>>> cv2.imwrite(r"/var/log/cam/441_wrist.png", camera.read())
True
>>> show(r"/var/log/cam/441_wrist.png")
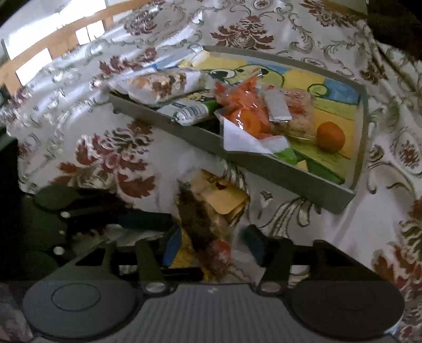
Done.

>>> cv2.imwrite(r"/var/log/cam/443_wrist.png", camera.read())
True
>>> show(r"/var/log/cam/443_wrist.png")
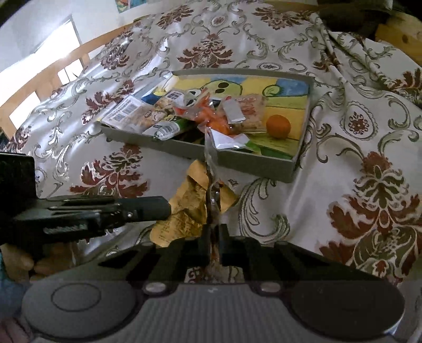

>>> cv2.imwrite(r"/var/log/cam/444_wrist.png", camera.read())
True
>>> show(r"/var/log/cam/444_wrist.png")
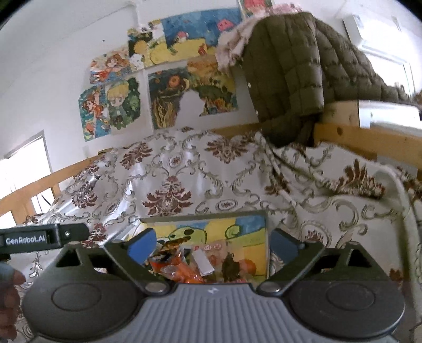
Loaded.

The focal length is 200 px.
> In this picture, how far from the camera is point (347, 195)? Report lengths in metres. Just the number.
0.312
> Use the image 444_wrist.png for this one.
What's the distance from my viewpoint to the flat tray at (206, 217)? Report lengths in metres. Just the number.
0.477
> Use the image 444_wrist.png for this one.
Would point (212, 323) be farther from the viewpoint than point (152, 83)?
no
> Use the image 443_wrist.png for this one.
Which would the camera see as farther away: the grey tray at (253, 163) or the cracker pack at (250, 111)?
cracker pack
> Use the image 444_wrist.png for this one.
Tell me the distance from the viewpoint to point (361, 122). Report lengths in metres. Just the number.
0.405
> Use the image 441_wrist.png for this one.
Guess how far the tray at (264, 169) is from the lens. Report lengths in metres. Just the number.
0.167
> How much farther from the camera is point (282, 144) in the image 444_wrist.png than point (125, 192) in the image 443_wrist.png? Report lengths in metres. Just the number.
0.499
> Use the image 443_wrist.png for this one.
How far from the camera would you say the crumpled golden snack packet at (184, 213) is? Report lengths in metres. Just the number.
0.181
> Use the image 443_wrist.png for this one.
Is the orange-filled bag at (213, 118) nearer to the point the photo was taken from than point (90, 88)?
yes
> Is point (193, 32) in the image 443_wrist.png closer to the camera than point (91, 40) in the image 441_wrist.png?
no
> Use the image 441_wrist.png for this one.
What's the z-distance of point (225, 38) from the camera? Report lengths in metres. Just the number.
0.406
